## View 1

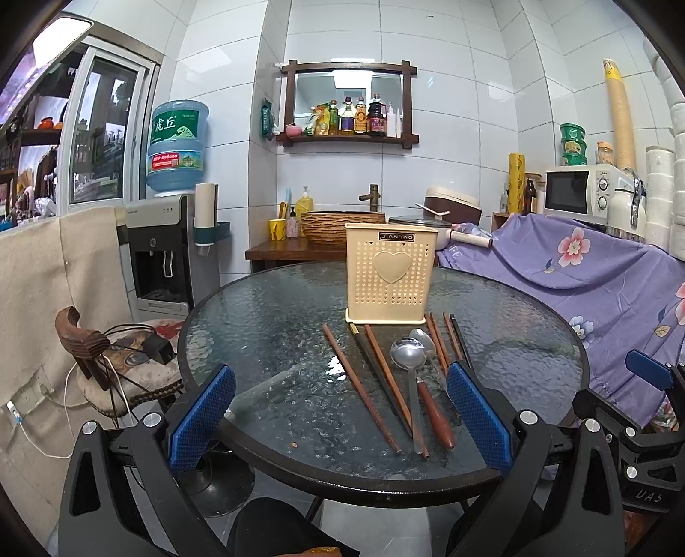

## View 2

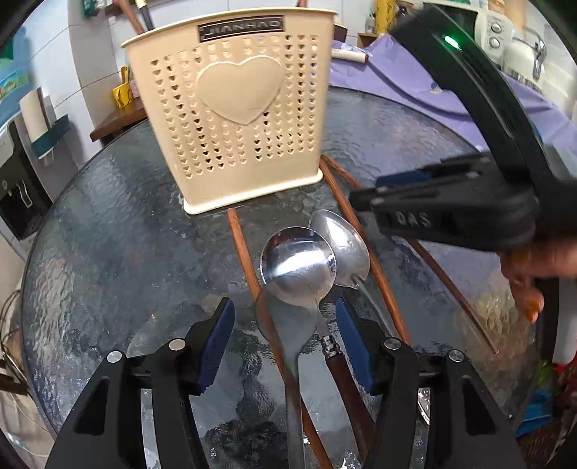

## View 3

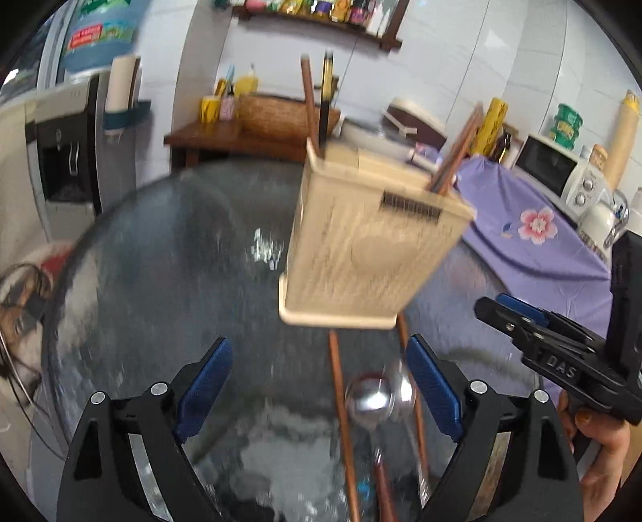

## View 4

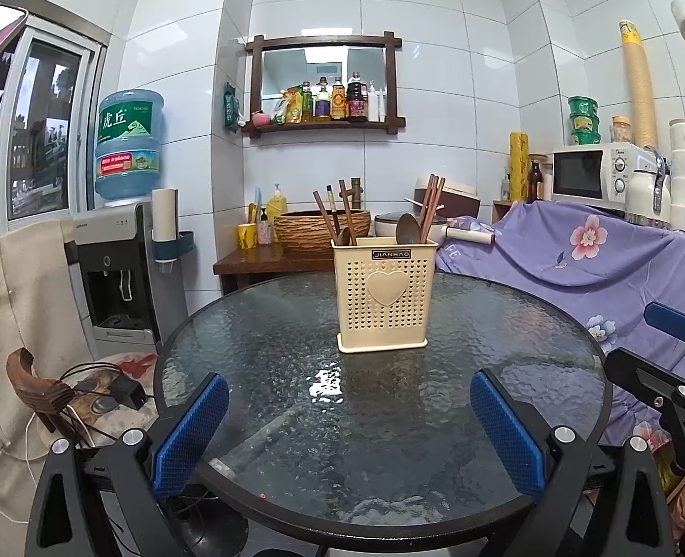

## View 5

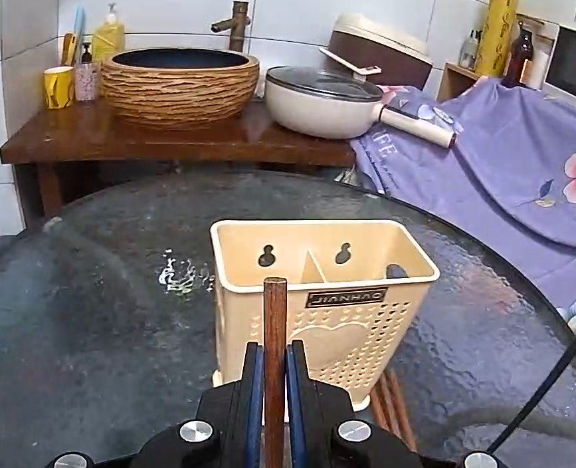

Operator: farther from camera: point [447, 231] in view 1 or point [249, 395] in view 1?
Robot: point [447, 231] in view 1
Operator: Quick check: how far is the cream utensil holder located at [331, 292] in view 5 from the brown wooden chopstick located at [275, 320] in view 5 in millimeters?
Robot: 128
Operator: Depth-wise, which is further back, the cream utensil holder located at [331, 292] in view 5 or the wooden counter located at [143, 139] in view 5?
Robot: wooden counter
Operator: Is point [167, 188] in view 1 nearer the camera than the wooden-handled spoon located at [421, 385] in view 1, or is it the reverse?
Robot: wooden-handled spoon located at [421, 385] in view 1
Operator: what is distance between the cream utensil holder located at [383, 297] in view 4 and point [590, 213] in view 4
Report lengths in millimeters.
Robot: 918
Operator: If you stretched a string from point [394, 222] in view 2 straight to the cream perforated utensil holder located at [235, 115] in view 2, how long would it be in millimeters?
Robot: 122
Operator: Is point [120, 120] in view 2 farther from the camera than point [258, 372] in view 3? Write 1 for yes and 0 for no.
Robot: 1
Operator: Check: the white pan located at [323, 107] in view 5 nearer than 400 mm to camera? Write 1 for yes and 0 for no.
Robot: 0
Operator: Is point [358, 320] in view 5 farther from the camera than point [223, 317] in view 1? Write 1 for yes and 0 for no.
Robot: 0
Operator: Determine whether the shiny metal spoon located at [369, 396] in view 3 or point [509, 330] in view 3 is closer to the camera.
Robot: point [509, 330] in view 3
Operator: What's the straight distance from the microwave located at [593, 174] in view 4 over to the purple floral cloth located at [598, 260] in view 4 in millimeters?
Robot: 380
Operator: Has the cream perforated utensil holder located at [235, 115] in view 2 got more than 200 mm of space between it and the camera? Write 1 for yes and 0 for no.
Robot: 0
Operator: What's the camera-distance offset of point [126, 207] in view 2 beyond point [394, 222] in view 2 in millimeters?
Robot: 112
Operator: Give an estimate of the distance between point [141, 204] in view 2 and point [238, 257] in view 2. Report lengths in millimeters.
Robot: 142
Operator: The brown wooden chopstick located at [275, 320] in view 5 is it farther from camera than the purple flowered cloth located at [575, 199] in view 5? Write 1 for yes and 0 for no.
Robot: 0
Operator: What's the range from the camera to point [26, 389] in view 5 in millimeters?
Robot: 290
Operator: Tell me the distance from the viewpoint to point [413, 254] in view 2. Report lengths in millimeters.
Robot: 158
